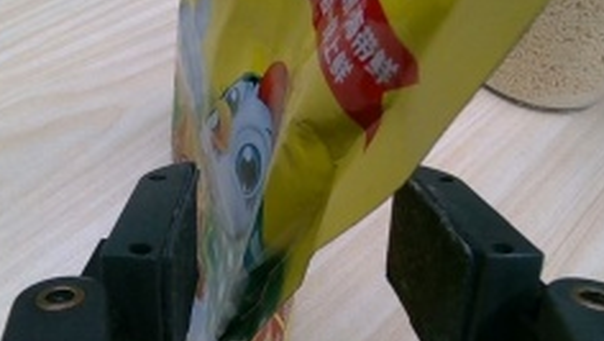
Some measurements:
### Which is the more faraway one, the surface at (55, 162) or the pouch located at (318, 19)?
The surface at (55, 162).

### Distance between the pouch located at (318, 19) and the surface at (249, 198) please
3.1 cm.

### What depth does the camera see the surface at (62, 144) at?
20.4 cm.

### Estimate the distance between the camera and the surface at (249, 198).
9.0 cm.

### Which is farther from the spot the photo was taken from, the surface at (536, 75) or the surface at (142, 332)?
The surface at (536, 75).

